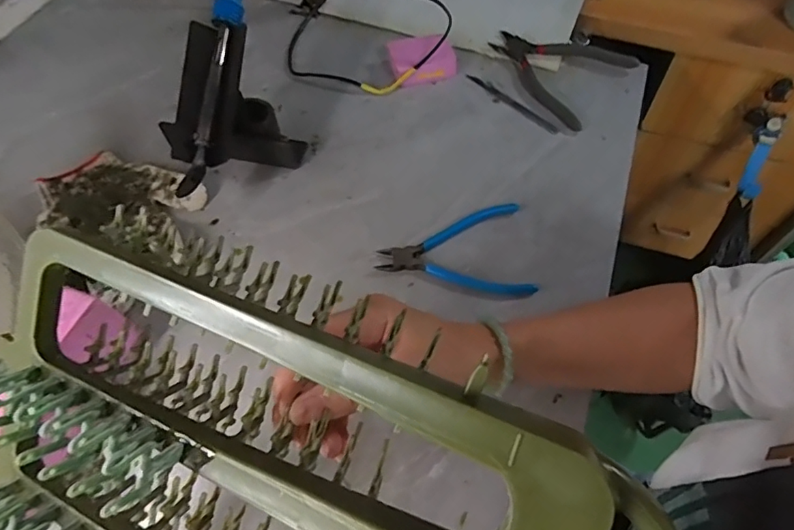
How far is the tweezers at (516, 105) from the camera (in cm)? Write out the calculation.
Edge pixels: (466, 75), (556, 133)
Real span parallel to the image plane ≈ 12.8 cm
Span in pixels = sqrt((556 - 466)^2 + (133 - 75)^2) = 107 px
Focal length ≈ 500 px
Distance = focal length * real span / span in pixels = 500 * 12.8 / 107 = 59.8 cm
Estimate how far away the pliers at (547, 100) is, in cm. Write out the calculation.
Edge pixels: (488, 44), (581, 127)
Real span parallel to the image plane ≈ 15.6 cm
Span in pixels = sqrt((581 - 488)^2 + (127 - 44)^2) = 125 px
Distance = focal length * real span / span in pixels = 500 * 15.6 / 125 = 62.4 cm
